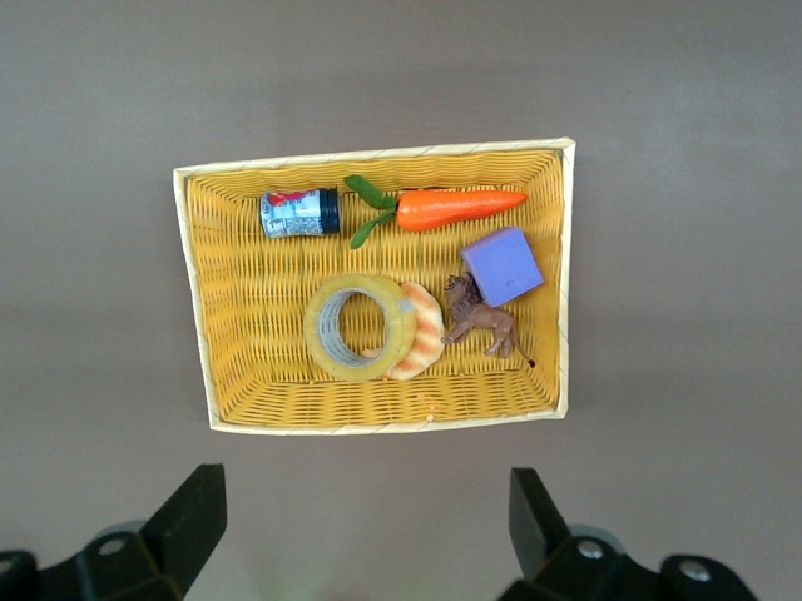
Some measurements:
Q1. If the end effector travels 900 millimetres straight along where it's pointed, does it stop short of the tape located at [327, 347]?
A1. no

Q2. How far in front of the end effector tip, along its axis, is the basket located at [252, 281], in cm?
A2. 39.5 centimetres

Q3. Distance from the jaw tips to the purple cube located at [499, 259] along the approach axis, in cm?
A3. 33.2 centimetres

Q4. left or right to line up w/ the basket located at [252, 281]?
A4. left

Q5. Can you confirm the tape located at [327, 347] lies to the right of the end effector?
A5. no

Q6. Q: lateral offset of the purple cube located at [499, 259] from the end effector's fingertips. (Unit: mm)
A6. right by 110 millimetres

